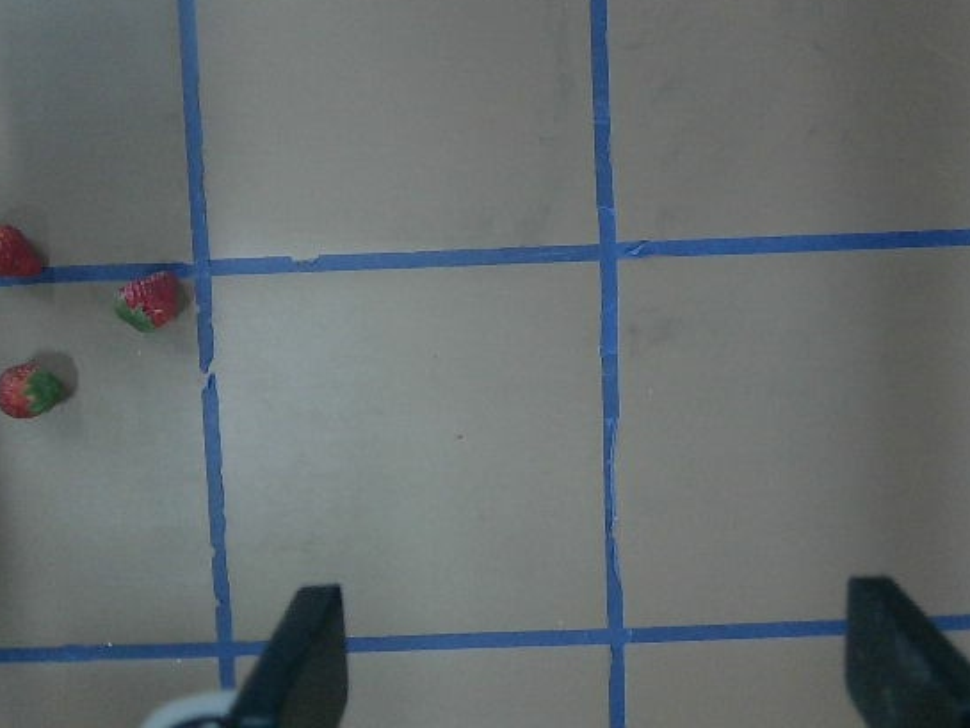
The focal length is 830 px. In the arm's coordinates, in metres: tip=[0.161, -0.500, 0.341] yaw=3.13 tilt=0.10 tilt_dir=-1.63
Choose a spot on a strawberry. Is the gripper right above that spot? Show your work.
Strawberry: pixel (0, 251)
Where the gripper would land: (552, 394)
Error right in the picture ≈ -0.312 m
Error up in the picture ≈ 0.092 m
Picture right, in the arm's axes = (cos(yaw), sin(yaw)) = (cos(3.13), sin(3.13)) = (-1.000, 0.012)
Picture up, in the arm's axes = (-sin(yaw), cos(yaw)) = (-0.012, -1.000)
Move = error right × picture right + error up × picture up = -0.312 × (-1.000, 0.012) + 0.092 × (-0.012, -1.000) = (0.311, -0.096) m
Goal = tip + move = (0.161, -0.500) + (0.311, -0.096) = (0.472, -0.596) m
Distance to move = √(0.311² + (-0.096)²) = 0.325 m
Lined up (within 0.02 m)? 0.325 ≥ 0.02, so no
